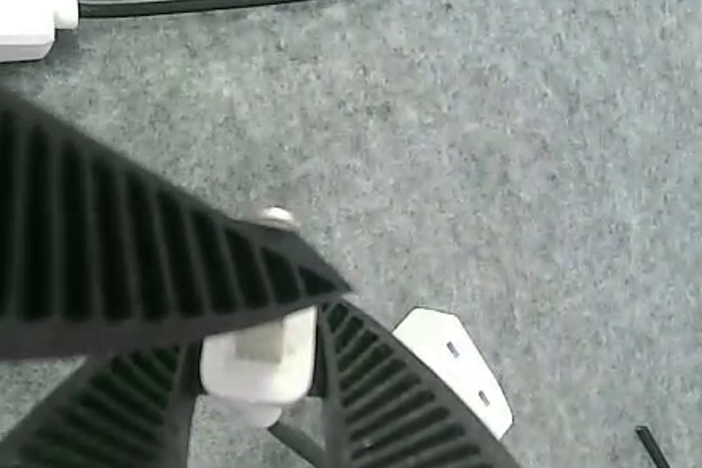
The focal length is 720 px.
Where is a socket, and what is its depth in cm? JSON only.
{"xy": [457, 364], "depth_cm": 23.2}
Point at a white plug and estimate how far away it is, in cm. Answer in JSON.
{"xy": [256, 374], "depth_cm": 10.4}
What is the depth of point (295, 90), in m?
0.25
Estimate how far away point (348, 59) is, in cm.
25.7
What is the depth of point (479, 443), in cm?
8.8
